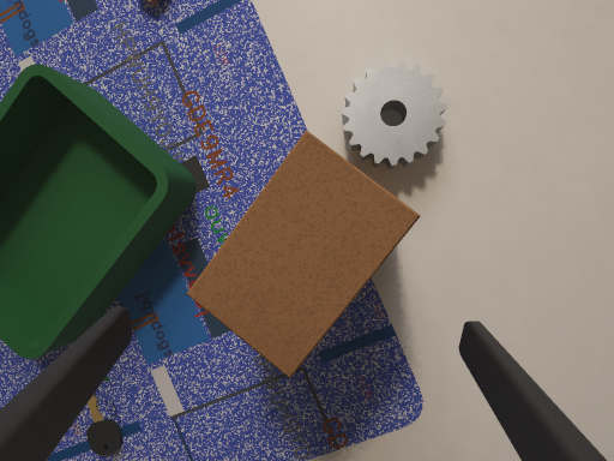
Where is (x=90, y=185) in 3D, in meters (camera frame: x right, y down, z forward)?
(-0.143, -0.030, 0.234)

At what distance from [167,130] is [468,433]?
0.266 m

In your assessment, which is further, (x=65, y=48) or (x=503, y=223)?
(x=65, y=48)

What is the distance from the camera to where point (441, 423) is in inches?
8.51

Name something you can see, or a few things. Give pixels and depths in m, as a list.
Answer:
- box (301,253): 0.131 m
- tray (74,208): 0.236 m
- gear (397,97): 0.193 m
- key (102,431): 0.242 m

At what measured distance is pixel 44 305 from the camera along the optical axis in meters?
0.243

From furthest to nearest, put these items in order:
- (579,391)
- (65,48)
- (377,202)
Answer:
1. (65,48)
2. (579,391)
3. (377,202)

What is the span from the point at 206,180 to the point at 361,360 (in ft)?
0.490

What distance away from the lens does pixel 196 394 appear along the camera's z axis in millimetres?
235

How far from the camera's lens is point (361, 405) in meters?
0.222

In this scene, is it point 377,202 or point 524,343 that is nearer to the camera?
point 377,202

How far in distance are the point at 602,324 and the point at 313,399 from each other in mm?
174

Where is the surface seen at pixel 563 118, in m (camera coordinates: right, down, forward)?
(0.144, -0.063, 0.199)

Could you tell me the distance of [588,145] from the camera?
198mm

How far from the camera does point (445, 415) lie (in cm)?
21.6

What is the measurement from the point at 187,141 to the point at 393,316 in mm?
170

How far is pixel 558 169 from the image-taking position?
0.201 m

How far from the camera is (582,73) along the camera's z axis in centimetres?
19.7
